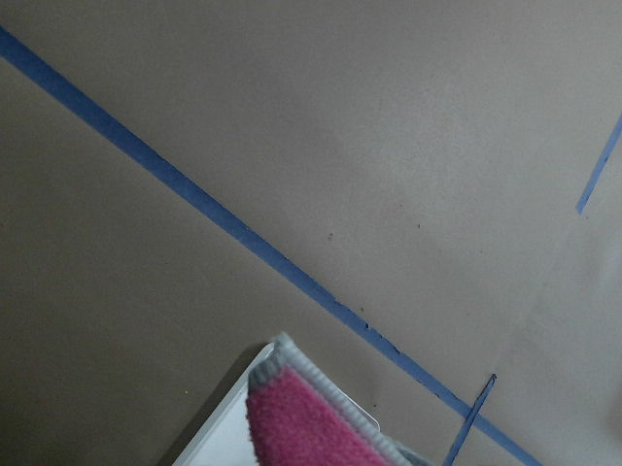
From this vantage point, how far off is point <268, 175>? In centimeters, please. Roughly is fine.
It's about 26 cm away.
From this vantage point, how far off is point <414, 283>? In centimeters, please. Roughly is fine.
It's about 32 cm away.
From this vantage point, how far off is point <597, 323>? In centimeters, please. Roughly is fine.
It's about 44 cm away.
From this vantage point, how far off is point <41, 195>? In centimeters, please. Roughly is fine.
It's about 21 cm away.
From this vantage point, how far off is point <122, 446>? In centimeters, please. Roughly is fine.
It's about 23 cm away.
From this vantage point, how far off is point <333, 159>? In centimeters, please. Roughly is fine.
It's about 28 cm away.
